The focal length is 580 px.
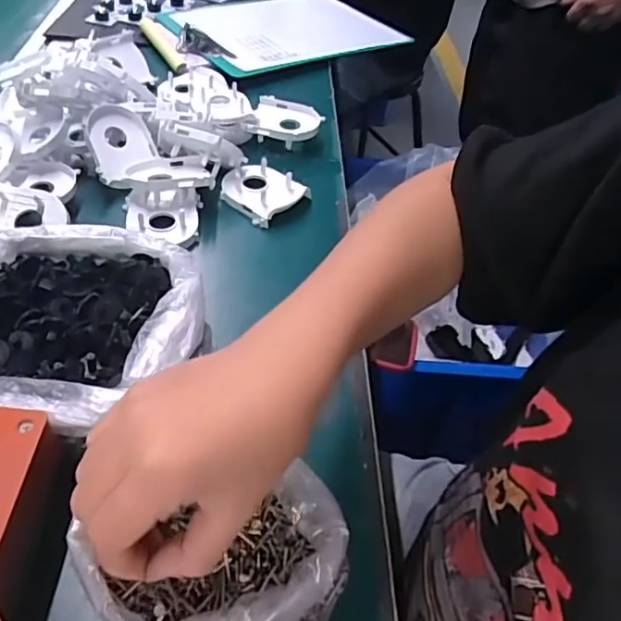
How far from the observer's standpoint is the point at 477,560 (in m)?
0.317

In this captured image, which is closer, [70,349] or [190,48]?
[70,349]

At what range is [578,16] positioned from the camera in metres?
0.805

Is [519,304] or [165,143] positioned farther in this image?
[165,143]

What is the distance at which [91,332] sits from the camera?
0.377 meters

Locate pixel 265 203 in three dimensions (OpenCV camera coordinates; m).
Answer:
(-0.044, -0.103, 0.545)

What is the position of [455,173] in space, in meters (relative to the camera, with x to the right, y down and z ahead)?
(0.089, -0.086, 0.367)

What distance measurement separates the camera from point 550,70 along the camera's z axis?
903 mm

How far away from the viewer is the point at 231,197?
555mm

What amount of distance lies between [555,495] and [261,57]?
64.9cm

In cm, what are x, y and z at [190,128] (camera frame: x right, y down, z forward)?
(-11.5, -17.3, 53.1)

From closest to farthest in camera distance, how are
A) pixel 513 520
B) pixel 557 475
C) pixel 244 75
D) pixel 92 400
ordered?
1. pixel 557 475
2. pixel 513 520
3. pixel 92 400
4. pixel 244 75

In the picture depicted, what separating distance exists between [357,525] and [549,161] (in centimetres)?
23.0

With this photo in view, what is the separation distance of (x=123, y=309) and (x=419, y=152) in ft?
2.069

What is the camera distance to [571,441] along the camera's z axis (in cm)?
25.2

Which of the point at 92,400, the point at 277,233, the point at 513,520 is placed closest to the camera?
the point at 513,520

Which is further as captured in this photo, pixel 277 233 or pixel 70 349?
pixel 277 233

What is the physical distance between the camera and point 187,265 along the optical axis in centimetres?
41.5

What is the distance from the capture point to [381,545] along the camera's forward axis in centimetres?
35.1

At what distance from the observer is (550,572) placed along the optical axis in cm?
25.5

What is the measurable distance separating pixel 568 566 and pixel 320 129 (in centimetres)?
48.4

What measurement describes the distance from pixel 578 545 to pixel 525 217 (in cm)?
16.2

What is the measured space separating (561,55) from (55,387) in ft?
2.818
